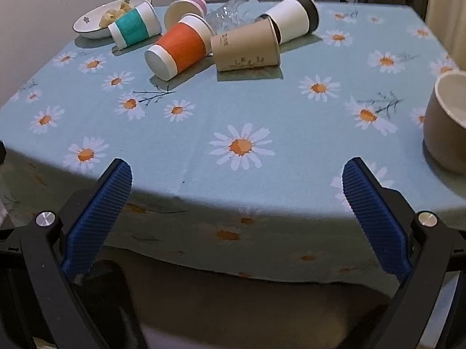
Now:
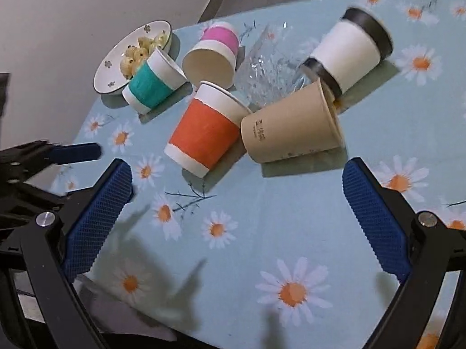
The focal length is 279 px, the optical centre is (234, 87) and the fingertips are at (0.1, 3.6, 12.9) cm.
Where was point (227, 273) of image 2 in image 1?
[183, 137]
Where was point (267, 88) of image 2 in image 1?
[230, 24]
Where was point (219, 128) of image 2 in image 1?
[192, 42]
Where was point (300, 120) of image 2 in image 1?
[254, 37]
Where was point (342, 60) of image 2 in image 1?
[285, 19]
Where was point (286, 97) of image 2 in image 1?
[245, 26]
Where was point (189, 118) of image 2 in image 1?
[173, 31]
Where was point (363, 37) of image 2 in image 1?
[300, 7]
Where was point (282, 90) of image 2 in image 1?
[242, 24]
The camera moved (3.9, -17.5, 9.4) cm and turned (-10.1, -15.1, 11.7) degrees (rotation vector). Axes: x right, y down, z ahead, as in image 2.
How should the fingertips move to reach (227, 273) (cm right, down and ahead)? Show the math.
In image 1: (183, 137)
Lens distortion: too large to triangulate
Depth by eye ≈ 22.1 cm
Right of the camera ≈ -0.7 cm
Down from the camera ≈ 17.6 cm
From the fingertips = (right, down, depth) - fingertips = (-0.7, 17.6, 22.1) - (0.1, 3.6, 12.9) = (-0.8, 14.0, 9.2) cm
Between the fingers? no
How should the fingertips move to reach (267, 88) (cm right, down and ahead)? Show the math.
In image 1: (230, 24)
Lens distortion: small
With the camera's turn undone = (230, 24) rotated by (10.1, 15.1, -11.7) degrees = (287, -38)
Parallax in y = -38 - 88 = -126 px
Pixels from centre = -38 - 87 = -125 px
Depth = (focal length · move down - pixels from centre · move ahead) / parallax = (279 · (-17.5) - (-125) · 9.4) / (-126) = (-4882.5 - (-1175)) / (-126) = -3707.5 / (-126) = 29.4 cm
Right of the camera = (x - centre x) · depth / focal length = (267 - 234) · 29.4 / 279 = 3.5 cm
Down from the camera = (y - centre y) · depth / focal length = (88 - 87) · 29.4 / 279 = 0.1 cm
From the fingertips = (right, down, depth) - fingertips = (3.5, 0.1, 29.4) - (0.1, 3.6, 12.9) = (3.4, -3.5, 16.5) cm
Between the fingers? no
